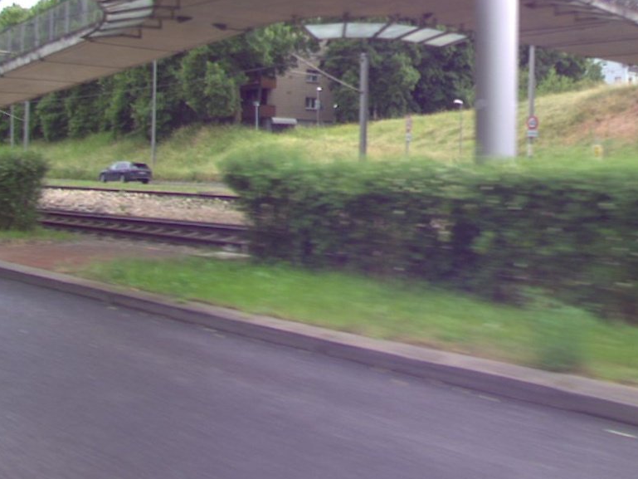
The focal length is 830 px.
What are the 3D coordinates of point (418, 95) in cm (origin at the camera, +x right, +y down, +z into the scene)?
(914, -1271, 7430)

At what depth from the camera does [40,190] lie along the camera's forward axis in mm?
15557

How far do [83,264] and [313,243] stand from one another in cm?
258

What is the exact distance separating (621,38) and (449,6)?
8.82 metres

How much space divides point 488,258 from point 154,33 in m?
18.6

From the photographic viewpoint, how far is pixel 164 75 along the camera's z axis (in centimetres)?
6768

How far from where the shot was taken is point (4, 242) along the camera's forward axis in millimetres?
13739

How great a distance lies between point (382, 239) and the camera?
891 centimetres

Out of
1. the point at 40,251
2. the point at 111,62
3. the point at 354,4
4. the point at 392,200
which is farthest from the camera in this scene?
the point at 111,62

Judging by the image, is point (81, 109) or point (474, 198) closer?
point (474, 198)

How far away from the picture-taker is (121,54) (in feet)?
90.0

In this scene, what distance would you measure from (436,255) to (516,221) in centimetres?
125

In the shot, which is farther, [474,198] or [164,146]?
[164,146]

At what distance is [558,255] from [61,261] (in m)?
6.46

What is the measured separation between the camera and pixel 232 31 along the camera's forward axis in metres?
24.3

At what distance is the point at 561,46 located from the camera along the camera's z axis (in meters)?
28.7

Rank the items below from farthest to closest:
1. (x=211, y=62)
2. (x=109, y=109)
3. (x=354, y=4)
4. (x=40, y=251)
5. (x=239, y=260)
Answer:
(x=109, y=109) → (x=211, y=62) → (x=354, y=4) → (x=40, y=251) → (x=239, y=260)

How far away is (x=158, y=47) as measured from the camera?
2670cm

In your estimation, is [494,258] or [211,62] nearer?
[494,258]

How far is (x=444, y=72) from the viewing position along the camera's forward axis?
7580cm

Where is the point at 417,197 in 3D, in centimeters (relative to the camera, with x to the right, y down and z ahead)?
(99, -40, 818)

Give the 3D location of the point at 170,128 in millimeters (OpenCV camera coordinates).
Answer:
(-11810, -8797, 68218)

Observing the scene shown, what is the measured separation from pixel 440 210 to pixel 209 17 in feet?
51.9
